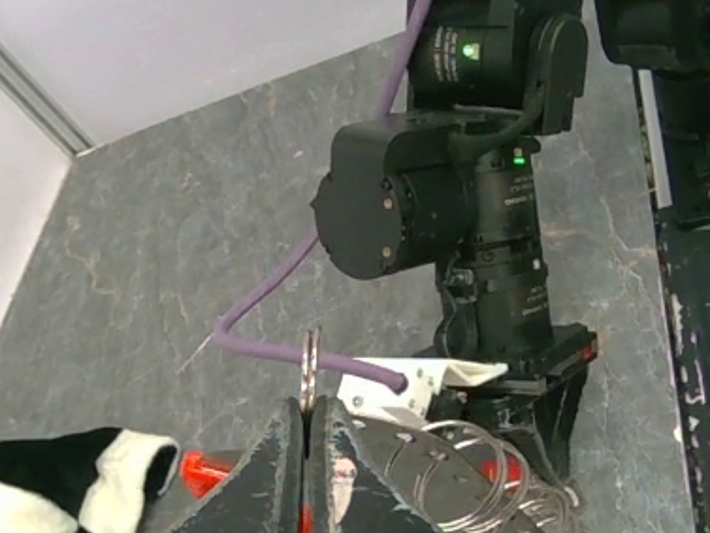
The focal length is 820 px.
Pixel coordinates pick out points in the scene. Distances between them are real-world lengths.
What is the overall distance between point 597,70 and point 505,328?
381mm

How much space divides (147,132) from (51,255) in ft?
0.651

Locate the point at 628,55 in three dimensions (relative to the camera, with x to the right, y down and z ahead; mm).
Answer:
(176, -136, 544)

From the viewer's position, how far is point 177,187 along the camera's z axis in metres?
0.916

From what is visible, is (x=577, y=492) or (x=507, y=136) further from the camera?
(x=577, y=492)

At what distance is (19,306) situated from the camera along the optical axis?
92.0 centimetres

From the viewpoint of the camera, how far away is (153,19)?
96.6 cm

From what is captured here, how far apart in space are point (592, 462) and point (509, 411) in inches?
5.16

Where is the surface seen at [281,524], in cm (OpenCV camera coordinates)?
(-0.8, 2.8, 8.8)

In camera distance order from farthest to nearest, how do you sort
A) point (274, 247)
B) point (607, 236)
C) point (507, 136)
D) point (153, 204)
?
point (153, 204) → point (274, 247) → point (607, 236) → point (507, 136)

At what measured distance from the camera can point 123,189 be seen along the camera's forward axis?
97.1cm

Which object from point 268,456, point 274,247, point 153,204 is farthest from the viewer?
point 153,204

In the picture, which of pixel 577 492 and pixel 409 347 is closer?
pixel 577 492

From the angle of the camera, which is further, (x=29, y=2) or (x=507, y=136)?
(x=29, y=2)

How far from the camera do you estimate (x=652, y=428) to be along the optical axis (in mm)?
494

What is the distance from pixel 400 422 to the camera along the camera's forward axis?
36.4 centimetres

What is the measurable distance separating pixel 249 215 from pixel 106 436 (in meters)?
0.271

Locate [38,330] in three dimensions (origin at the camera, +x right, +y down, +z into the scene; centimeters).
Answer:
(-34.7, 7.0, 87.1)

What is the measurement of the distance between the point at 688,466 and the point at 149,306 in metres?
0.523

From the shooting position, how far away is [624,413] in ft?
1.664

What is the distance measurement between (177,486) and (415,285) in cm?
24.9

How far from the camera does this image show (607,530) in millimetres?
467

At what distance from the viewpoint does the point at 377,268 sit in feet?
1.211
